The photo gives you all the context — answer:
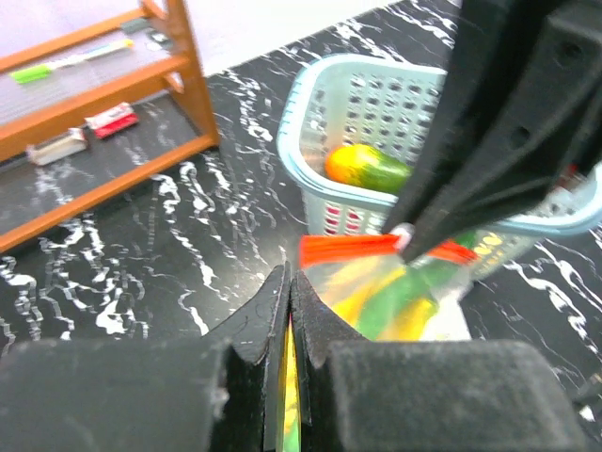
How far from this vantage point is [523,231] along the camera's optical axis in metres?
0.302

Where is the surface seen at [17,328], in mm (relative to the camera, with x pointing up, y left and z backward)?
(-118, 330, -434)

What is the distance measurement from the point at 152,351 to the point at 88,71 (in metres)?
0.509

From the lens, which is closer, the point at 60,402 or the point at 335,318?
the point at 60,402

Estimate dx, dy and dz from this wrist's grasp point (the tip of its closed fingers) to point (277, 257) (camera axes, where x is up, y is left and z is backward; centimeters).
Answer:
(-1.8, 1.9, -32.8)

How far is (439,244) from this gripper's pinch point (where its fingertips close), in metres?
0.089

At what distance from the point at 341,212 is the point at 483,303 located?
0.730ft

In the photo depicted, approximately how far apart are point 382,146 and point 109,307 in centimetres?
40.9

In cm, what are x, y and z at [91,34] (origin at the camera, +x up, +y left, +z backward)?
(25.1, 26.2, -47.1)

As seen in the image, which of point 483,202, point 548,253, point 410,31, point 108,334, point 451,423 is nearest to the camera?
point 451,423

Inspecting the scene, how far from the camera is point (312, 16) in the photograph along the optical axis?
729 mm

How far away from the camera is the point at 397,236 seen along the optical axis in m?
0.193

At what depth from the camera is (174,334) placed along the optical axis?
1.402 ft

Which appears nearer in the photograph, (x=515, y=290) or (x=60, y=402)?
(x=60, y=402)

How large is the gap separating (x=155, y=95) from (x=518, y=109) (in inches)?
24.75

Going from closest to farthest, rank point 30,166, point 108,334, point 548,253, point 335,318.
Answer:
point 335,318
point 108,334
point 548,253
point 30,166

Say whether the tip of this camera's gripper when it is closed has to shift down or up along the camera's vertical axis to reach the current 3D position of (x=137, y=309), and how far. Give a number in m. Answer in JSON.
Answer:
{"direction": "down", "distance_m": 0.079}

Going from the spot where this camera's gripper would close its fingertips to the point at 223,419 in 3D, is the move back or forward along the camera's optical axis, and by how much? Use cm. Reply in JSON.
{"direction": "back", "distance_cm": 11.0}

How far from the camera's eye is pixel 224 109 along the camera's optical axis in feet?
2.042

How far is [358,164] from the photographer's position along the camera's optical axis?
0.472 m

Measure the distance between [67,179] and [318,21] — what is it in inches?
21.86

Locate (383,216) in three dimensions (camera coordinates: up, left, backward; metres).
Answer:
(0.012, -0.084, -0.348)

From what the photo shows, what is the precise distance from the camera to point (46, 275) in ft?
1.538

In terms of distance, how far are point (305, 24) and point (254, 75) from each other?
17.1cm

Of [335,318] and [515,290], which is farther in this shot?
[515,290]

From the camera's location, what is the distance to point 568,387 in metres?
0.390

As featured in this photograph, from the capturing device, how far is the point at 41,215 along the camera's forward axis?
0.516m
